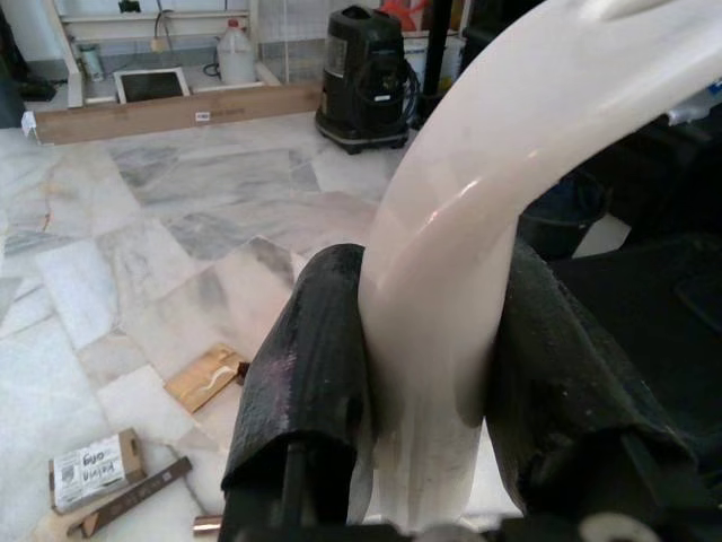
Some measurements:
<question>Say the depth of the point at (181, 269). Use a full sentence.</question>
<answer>The camera is separated from the point at (181, 269) by 1095 mm.</answer>
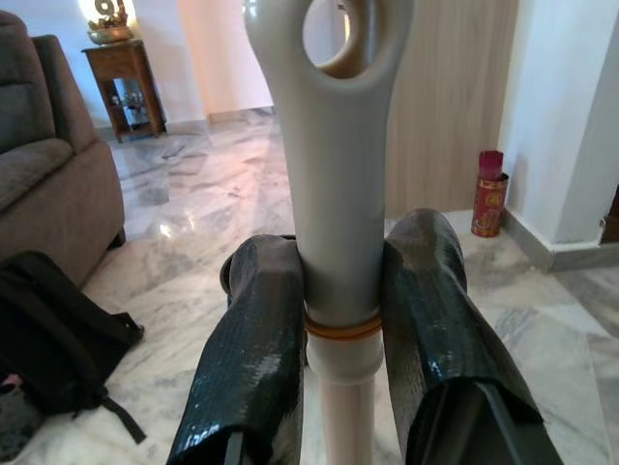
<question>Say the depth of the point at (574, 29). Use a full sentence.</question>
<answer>The camera is separated from the point at (574, 29) by 1027 mm.</answer>
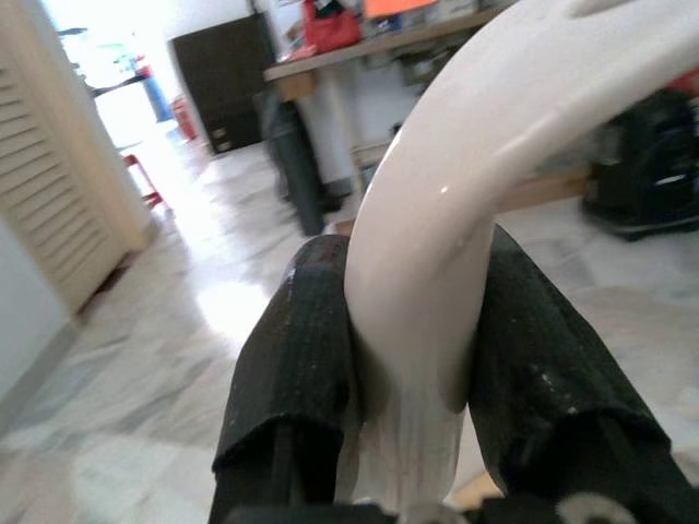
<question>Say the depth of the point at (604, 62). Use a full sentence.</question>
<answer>The camera is separated from the point at (604, 62) by 75 mm.</answer>
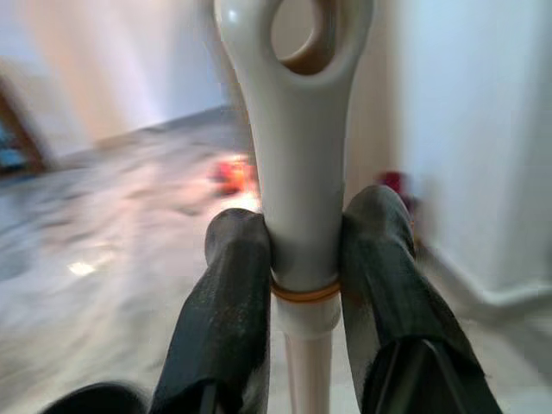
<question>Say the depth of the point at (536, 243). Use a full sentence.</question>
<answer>The camera is separated from the point at (536, 243) by 752 mm.</answer>
